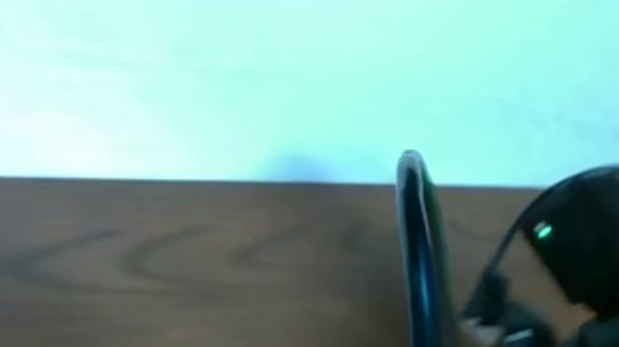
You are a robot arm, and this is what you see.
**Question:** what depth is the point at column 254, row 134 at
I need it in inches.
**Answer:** 27.8 inches.

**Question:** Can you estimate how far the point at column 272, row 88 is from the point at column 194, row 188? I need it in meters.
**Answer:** 0.141 meters.

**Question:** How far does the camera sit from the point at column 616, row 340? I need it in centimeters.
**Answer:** 33.9 centimeters.

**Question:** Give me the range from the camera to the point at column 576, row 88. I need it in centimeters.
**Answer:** 83.0 centimeters.

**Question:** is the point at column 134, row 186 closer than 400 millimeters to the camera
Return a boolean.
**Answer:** False

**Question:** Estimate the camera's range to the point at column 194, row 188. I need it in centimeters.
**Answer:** 72.2 centimeters.

